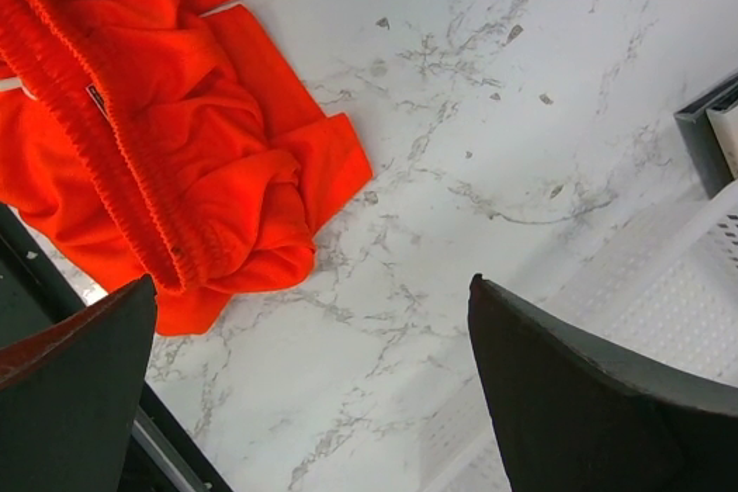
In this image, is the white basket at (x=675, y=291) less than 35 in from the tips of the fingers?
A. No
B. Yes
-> B
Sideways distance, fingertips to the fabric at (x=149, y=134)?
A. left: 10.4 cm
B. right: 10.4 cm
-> A
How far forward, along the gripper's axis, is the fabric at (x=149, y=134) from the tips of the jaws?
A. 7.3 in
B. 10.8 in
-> A
